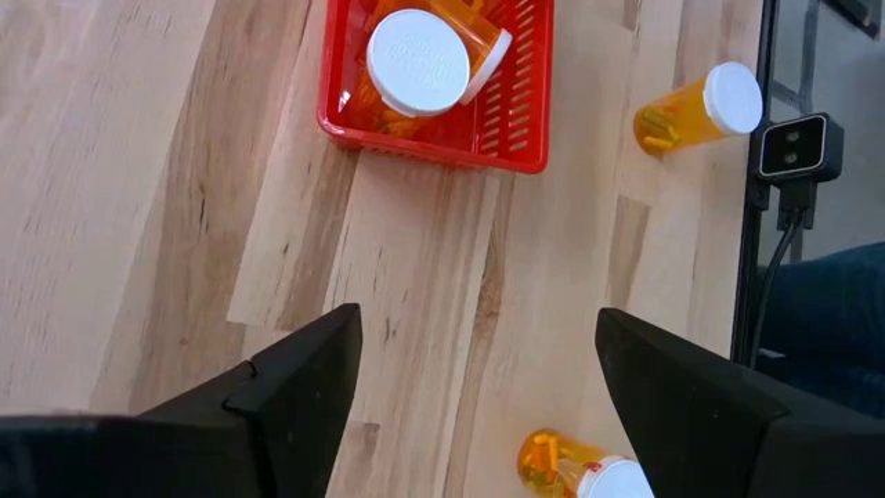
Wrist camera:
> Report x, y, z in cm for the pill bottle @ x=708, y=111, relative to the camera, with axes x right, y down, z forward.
[16.1, -8.7, 27.2]
